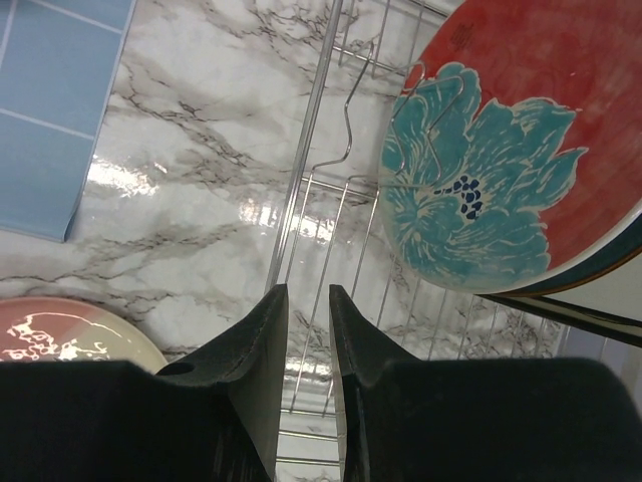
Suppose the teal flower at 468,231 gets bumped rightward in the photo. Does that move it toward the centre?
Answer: No
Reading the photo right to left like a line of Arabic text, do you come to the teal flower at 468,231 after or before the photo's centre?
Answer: Before
